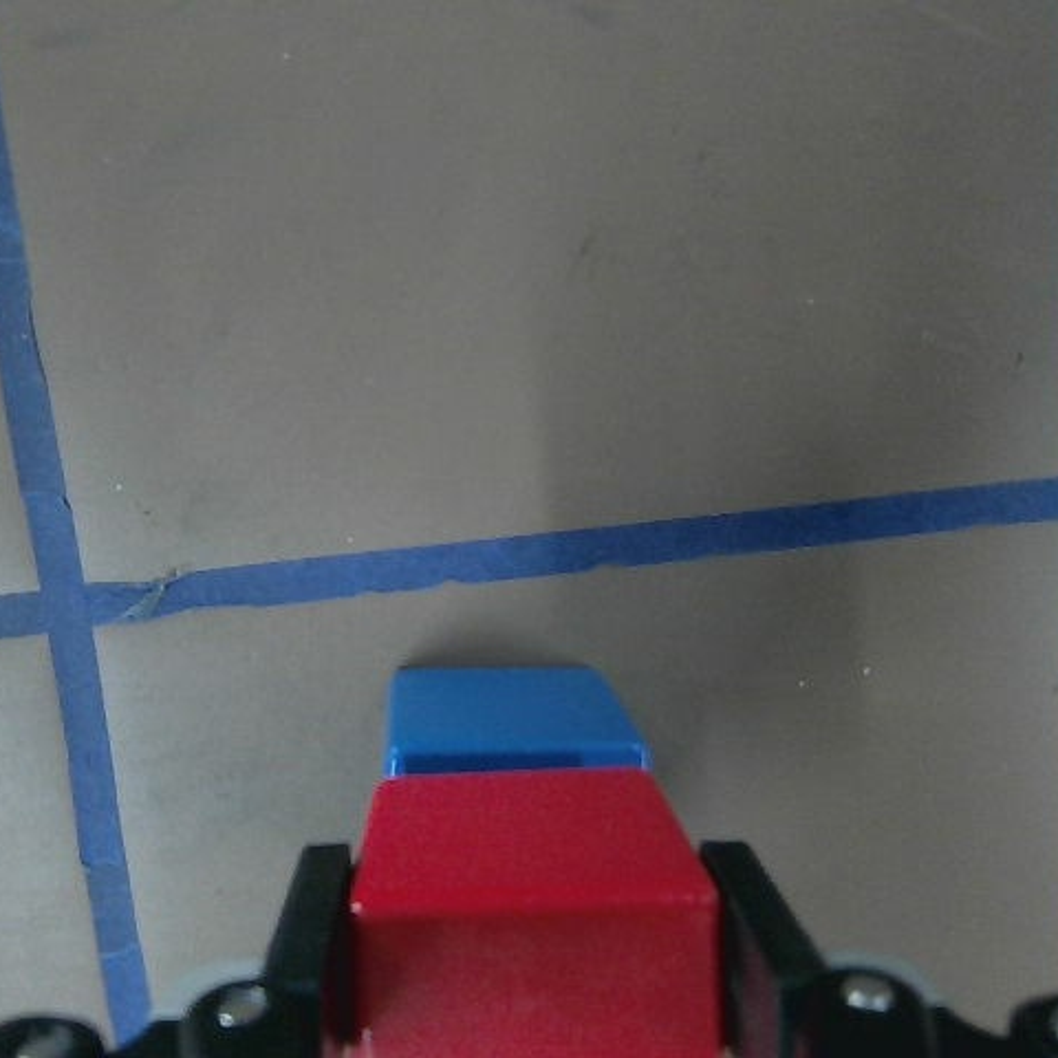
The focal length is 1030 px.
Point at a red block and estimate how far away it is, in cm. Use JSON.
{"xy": [530, 918], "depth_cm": 13.6}
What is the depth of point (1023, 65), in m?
0.221
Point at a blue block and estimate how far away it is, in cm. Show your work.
Position in the image: (512, 717)
Edge pixels: (387, 723), (630, 716)
Apparent size = √((630 − 387)² + (723 − 716)²) = 243 px
True size ≈ 4.8 cm
Distance = focal length × true size / apparent size = 1030 × 4.8 / 243 = 20.3 cm
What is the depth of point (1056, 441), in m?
0.234
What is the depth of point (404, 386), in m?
0.227
